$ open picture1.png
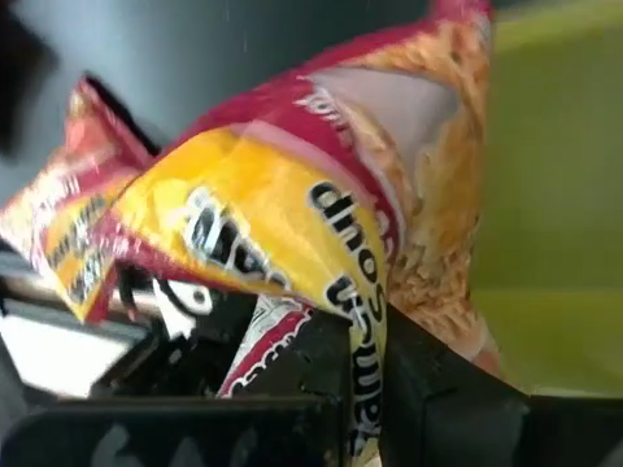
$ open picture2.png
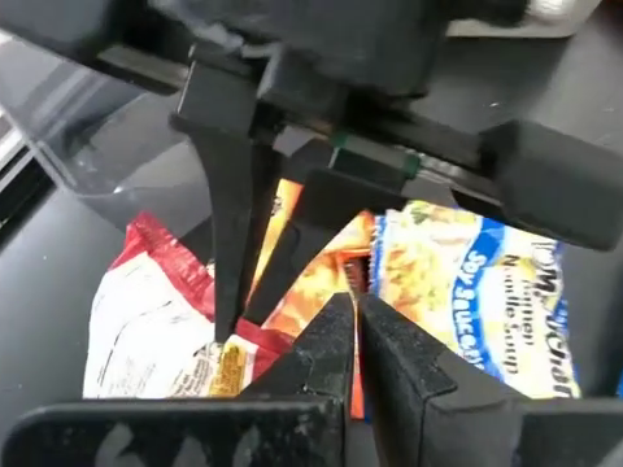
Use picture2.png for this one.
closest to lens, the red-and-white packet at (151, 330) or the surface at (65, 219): the red-and-white packet at (151, 330)
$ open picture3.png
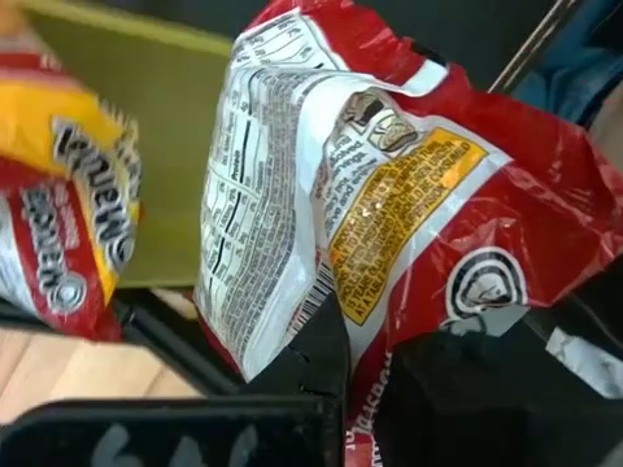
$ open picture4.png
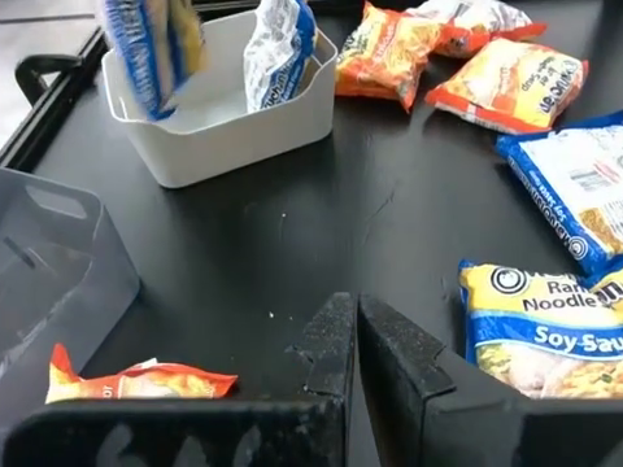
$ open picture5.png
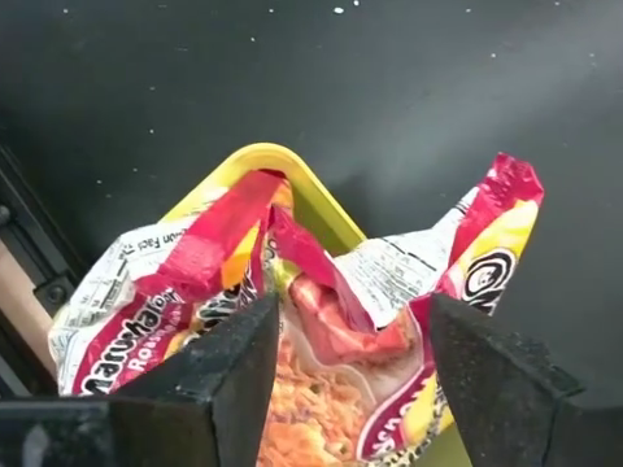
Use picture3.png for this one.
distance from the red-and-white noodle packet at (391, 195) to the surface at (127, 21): 190 millimeters
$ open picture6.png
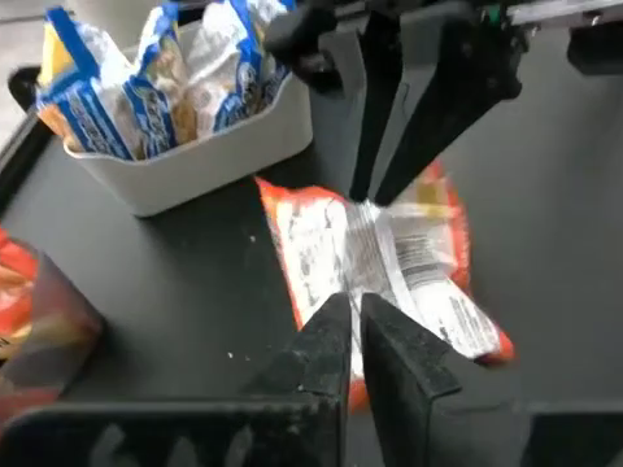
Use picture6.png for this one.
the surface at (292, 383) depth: 61 millimeters
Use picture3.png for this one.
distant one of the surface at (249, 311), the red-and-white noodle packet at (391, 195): the surface at (249, 311)
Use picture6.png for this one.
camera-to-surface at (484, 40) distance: 157 millimeters
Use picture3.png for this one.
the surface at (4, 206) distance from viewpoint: 152 millimeters
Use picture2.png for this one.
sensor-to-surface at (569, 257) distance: 270 millimeters
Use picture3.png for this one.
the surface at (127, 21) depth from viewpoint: 208 millimeters
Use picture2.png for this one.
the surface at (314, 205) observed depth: 125 millimeters
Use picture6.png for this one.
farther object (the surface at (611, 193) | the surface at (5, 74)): the surface at (5, 74)
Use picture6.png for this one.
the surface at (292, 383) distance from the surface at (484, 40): 151 millimeters
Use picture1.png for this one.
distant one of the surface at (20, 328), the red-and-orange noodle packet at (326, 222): the surface at (20, 328)
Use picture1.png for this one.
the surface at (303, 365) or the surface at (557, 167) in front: the surface at (303, 365)
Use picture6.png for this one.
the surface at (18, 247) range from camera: 262 millimeters
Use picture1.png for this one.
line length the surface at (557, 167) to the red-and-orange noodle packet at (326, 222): 147 millimeters
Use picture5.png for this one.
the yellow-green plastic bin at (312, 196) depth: 164 millimeters
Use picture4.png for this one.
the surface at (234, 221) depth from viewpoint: 355 millimeters
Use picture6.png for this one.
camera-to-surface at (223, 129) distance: 328 millimeters
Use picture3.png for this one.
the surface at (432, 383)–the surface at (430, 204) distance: 34 millimeters
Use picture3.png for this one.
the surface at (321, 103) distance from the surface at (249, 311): 55 millimeters
